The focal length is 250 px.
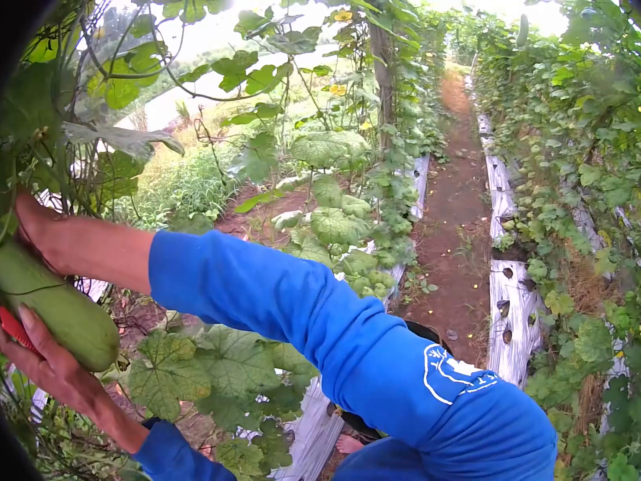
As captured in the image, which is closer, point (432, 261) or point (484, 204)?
point (432, 261)

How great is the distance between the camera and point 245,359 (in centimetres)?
39.2

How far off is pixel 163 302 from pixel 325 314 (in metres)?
0.137

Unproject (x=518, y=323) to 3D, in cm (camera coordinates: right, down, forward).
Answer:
(134.7, 56.5, 120.9)

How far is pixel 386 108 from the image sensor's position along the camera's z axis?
1256 millimetres

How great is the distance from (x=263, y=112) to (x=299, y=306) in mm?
619

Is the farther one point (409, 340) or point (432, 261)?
point (432, 261)

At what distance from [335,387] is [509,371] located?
1.601 m

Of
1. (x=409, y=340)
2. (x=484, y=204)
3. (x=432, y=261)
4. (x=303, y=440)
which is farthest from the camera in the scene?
(x=484, y=204)

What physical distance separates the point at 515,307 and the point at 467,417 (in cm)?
177.6

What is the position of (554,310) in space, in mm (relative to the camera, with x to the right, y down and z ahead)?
(1628, 480, 1078)

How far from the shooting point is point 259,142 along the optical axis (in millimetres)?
656

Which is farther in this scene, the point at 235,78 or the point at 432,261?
the point at 432,261

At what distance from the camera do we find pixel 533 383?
75.5 cm

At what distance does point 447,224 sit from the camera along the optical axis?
2.082m

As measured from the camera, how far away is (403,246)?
1694 millimetres

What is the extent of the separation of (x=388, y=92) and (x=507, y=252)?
5.196 feet

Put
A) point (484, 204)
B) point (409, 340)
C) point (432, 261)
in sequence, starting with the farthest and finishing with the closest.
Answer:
1. point (484, 204)
2. point (432, 261)
3. point (409, 340)

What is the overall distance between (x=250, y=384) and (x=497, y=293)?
1821mm

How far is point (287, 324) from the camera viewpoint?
197 millimetres

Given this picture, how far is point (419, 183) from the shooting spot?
7.874 ft

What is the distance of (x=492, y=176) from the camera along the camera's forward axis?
2.371 m

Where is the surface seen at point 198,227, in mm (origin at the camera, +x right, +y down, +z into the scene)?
(-161, -18, 297)
